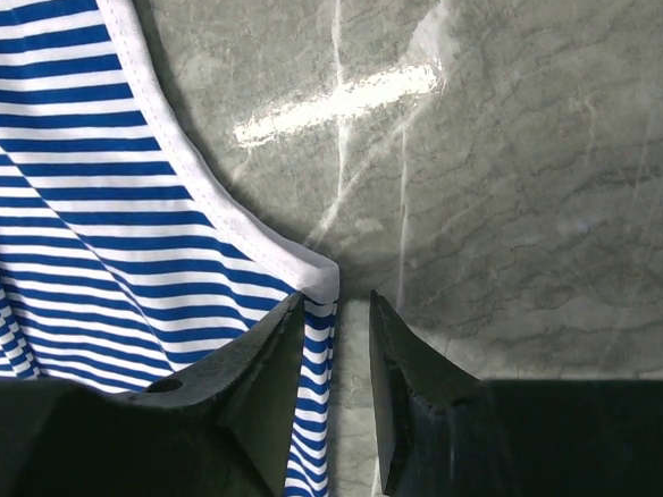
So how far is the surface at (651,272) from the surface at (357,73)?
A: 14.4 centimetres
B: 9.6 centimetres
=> B: 9.6 centimetres
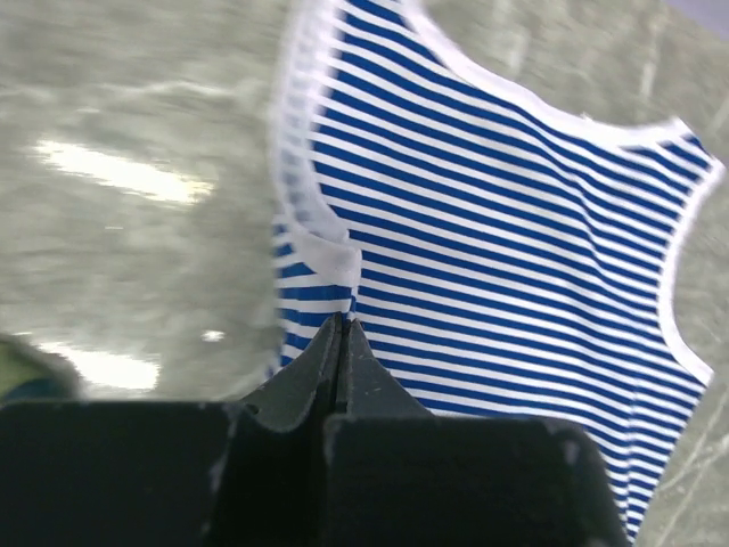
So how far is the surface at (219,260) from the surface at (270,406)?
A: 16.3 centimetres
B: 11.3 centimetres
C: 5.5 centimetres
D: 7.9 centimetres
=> A: 16.3 centimetres
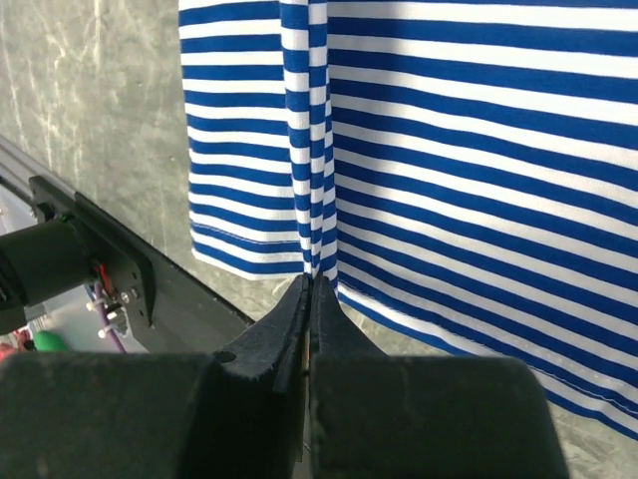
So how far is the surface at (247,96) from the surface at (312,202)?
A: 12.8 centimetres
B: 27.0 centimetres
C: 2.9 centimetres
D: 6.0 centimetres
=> D: 6.0 centimetres
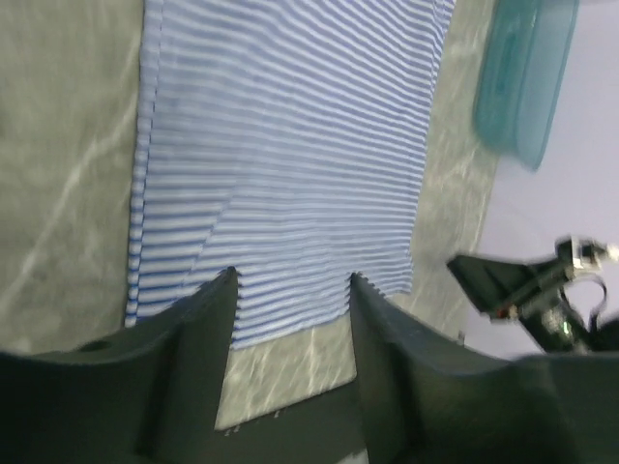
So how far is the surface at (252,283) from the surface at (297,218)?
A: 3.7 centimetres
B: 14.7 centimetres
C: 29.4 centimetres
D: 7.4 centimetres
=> D: 7.4 centimetres
